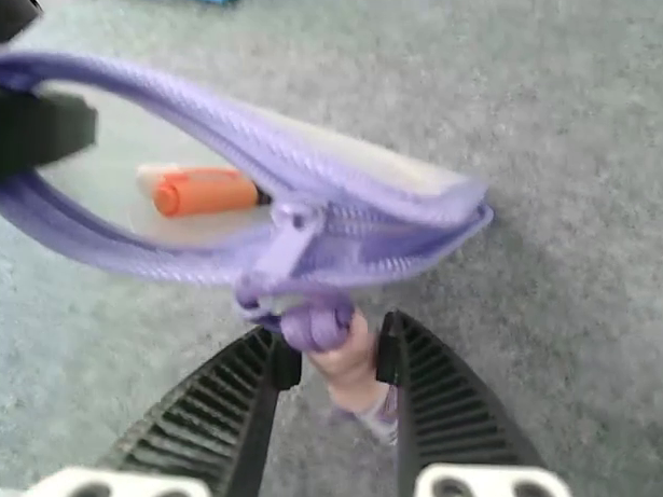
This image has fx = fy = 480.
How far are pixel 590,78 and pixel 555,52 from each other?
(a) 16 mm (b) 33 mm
b
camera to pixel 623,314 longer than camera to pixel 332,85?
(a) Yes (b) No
b
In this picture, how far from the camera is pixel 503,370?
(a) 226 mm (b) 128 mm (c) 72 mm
a
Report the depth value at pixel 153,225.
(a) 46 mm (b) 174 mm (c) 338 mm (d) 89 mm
c
